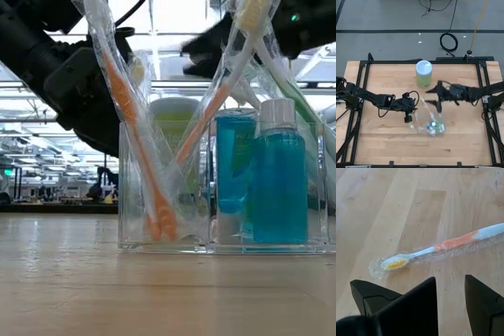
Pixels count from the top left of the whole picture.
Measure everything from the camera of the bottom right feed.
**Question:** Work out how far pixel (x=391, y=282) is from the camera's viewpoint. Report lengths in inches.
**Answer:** 8.1 inches

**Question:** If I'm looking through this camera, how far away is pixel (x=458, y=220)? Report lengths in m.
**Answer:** 0.234 meters

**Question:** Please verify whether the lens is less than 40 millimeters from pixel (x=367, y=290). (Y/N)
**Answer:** N

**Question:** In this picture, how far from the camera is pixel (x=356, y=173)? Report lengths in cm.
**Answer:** 32.2 centimeters

